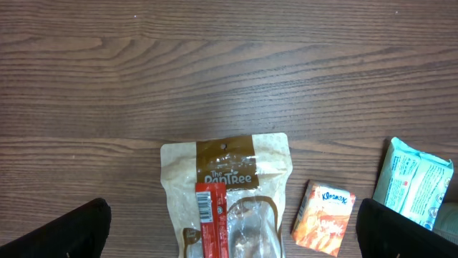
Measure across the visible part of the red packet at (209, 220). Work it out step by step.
Real span ≈ 2.8 cm
Edges: (200, 221), (226, 220)
Span in the image = √((226 - 200)² + (221 - 220)²) = 26 px
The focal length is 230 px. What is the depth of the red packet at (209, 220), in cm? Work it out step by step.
Distance from the camera = focal length · real span / span in the image = 230 · 2.8 / 26 = 24.8 cm
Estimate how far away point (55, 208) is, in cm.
28.3
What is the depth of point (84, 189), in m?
0.284
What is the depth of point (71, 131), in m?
0.283
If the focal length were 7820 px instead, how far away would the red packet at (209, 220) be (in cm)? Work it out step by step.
Distance from the camera = focal length · real span / span in the image = 7820 · 2.8 / 26 = 842.2 cm
